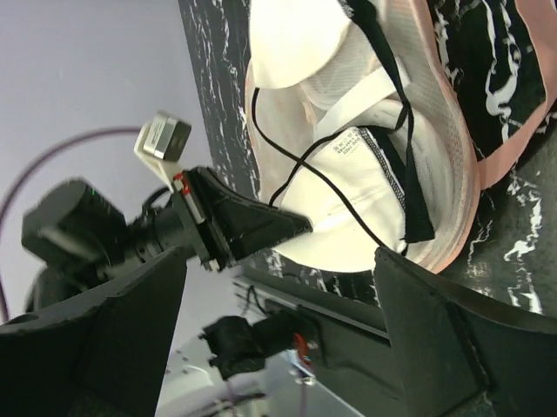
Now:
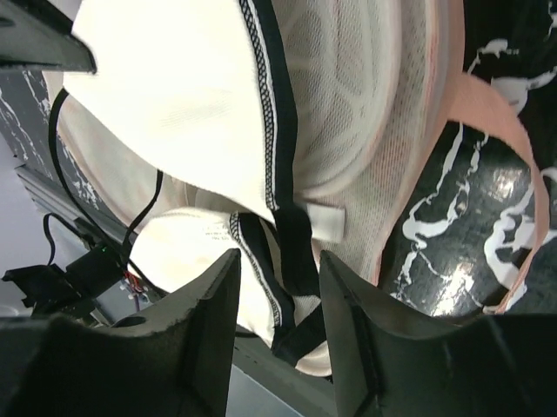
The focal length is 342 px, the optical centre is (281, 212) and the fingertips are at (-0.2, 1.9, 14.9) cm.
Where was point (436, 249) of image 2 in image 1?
[519, 107]
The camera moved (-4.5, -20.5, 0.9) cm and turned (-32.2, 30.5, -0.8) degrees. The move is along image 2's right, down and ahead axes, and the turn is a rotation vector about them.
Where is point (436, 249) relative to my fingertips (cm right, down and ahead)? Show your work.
Same point in image 1: (519, 107)
Lens distortion: small
Without the rotation = (519, 107) rotated by (32.2, -30.5, 0.8) degrees = (347, -117)
Shift in y = -117 - 249 = -366 px
Pixels from centre = -117 - 212 = -329 px
Depth = (focal length · move down - pixels from centre · move ahead) / shift = (342 · (-20.5) - (-329) · 0.9) / (-366) = (-7011 - (-296.1)) / (-366) = -6714.9 / (-366) = 18.3 cm
Right of the camera = (x - centre x) · depth / focal length = (436 - 281) · 18.3 / 342 = 8.3 cm
Down from the camera = (y - centre y) · depth / focal length = (249 - 212) · 18.3 / 342 = 2.0 cm
From the fingertips = (right, down, depth) - fingertips = (8.3, 2.0, 18.3) - (-0.2, 1.9, 14.9) = (8.5, 0.1, 3.4) cm
Between the fingers? no
